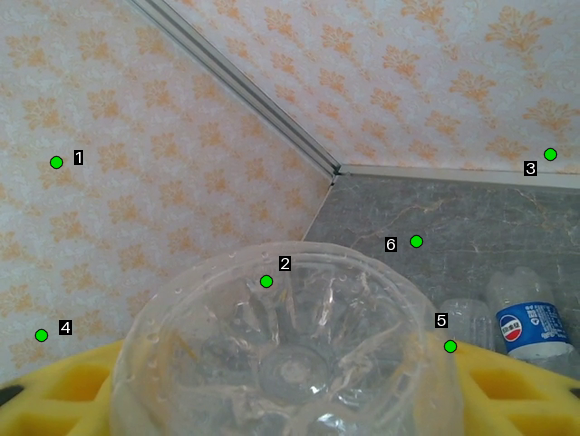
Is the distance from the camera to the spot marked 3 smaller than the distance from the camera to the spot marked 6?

yes

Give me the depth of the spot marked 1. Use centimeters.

58.3

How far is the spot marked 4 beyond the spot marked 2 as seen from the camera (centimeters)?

51.2

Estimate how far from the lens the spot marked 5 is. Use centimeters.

7.8

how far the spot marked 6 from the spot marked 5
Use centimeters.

52.4

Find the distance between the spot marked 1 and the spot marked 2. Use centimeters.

63.3

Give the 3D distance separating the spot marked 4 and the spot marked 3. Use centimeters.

84.0

